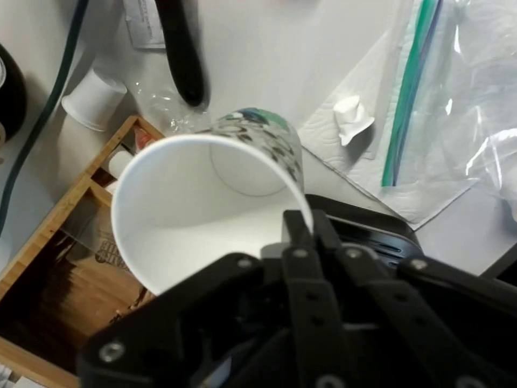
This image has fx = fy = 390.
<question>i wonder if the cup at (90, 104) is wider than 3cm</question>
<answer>Yes</answer>
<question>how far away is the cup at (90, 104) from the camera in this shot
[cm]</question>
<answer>Around 36.9cm</answer>
